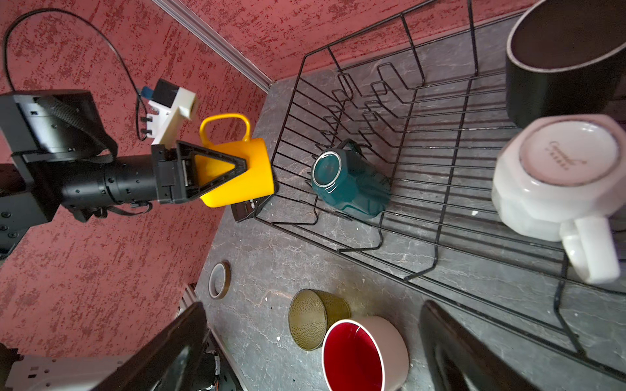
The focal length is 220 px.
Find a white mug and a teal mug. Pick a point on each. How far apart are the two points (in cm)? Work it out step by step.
White mug: at (559, 175), depth ≈ 14.9 cm
Teal mug: at (349, 182), depth ≈ 27.6 cm
Difference across the image ≈ 12.0 cm
Depth difference = 27.6 − 14.9 = 12.7 cm
Straight-line distance = √(difference across the image² + depth difference²) = √(12.0² + 12.7²) = 17.5 cm
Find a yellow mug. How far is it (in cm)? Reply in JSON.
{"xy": [253, 185], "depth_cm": 29.9}
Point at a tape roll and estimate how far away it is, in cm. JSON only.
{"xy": [222, 267], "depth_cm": 63.2}
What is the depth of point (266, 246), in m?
0.541
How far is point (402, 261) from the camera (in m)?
0.327
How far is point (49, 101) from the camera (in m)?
0.208
